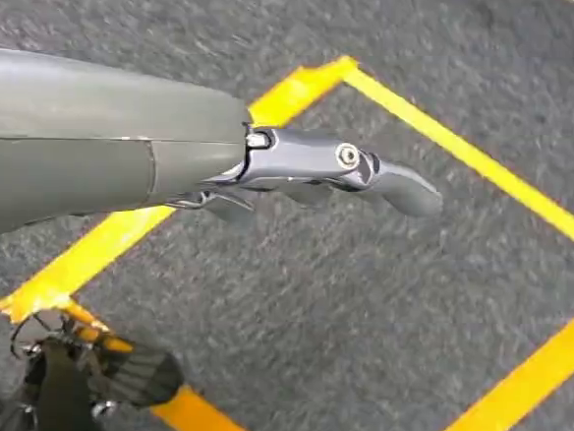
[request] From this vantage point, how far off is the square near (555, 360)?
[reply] 41.6 centimetres
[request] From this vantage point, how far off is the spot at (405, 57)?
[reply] 49.1 centimetres
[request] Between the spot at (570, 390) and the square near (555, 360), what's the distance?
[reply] 3.9 centimetres
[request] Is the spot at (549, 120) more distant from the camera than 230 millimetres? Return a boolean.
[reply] True
